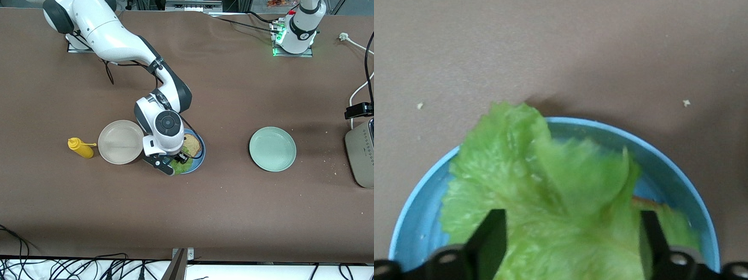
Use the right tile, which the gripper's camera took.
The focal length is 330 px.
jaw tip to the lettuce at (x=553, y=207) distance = 1.6 centimetres
